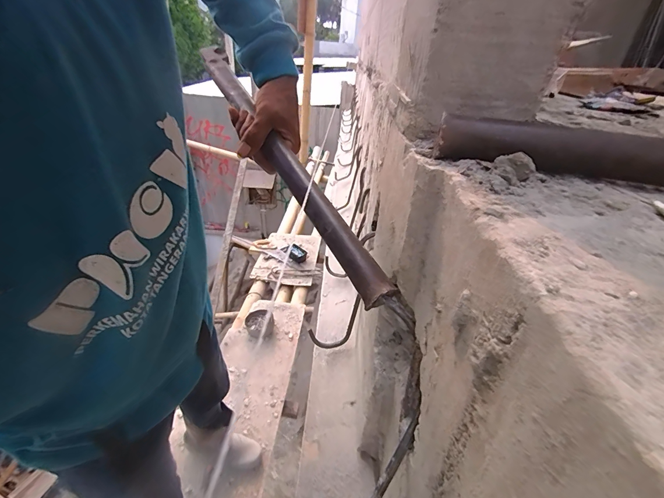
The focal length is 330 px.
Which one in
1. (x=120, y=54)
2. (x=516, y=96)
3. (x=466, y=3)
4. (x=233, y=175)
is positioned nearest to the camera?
(x=120, y=54)

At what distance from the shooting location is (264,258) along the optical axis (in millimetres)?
2038

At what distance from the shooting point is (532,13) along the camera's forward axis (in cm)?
23.9

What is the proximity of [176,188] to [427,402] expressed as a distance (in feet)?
0.824

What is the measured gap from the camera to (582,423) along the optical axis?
3.40 inches

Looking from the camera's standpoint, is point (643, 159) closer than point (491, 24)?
Yes

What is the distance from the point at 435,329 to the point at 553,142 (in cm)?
14.9

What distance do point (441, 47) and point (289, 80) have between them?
21.2 cm

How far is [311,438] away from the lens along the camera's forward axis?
473mm

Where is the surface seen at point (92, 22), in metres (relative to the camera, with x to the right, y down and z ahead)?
(-0.130, -0.123, 0.176)

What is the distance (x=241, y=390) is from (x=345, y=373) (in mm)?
921

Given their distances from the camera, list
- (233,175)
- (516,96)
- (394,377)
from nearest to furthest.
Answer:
1. (516,96)
2. (394,377)
3. (233,175)

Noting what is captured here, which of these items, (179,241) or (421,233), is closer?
(421,233)

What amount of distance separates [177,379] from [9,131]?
408 mm

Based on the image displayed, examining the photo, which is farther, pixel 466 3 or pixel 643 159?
pixel 466 3

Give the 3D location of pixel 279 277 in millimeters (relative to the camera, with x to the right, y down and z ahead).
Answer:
(-310, 168, 1931)

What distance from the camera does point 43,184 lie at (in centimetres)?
16.8

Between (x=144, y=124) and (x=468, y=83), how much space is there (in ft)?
0.813

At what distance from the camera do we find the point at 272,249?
210.4 cm

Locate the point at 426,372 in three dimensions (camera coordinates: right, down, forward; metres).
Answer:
(0.067, 0.088, 0.231)

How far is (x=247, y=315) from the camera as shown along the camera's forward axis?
5.375 feet

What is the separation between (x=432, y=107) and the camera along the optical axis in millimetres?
270

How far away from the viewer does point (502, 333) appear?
0.431ft
